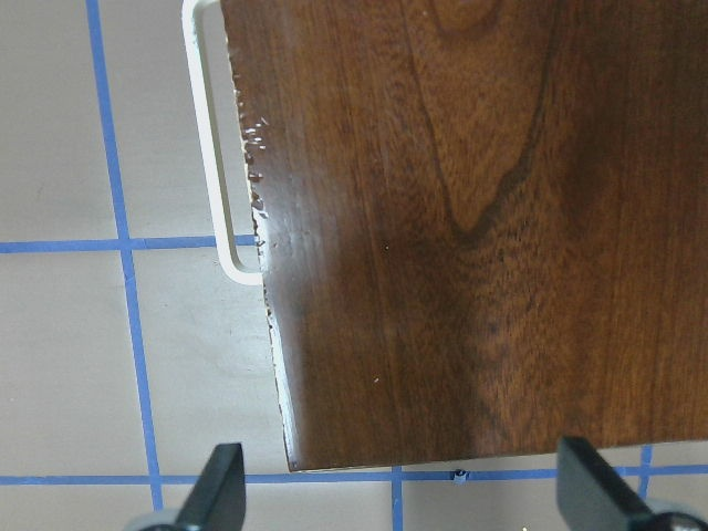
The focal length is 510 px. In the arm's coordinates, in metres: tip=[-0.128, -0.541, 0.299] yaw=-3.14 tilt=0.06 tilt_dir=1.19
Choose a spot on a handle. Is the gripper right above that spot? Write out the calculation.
Handle: at (237, 271)
Spot straight below the gripper: (387, 354)
Error right in the image ≈ -0.087 m
Error up in the image ≈ 0.033 m
Image right, in the arm's axes = (cos(yaw), sin(yaw)) = (cos(-3.14), sin(-3.14)) = (-1.000, -0.002)
Image up, in the arm's axes = (-sin(yaw), cos(yaw)) = (0.002, -1.000)
Move = error right · image right + error up · image up = -0.087 · (-1.000, -0.002) + 0.033 · (0.002, -1.000) = (0.087, -0.033) m
New position = tip + move = (-0.128, -0.541) + (0.087, -0.033) = (-0.041, -0.574) m
Length of the move = √(0.087² + (-0.033)²) = 0.093 m
Lined up (within 0.02 m)? 0.093 ≥ 0.02, so no
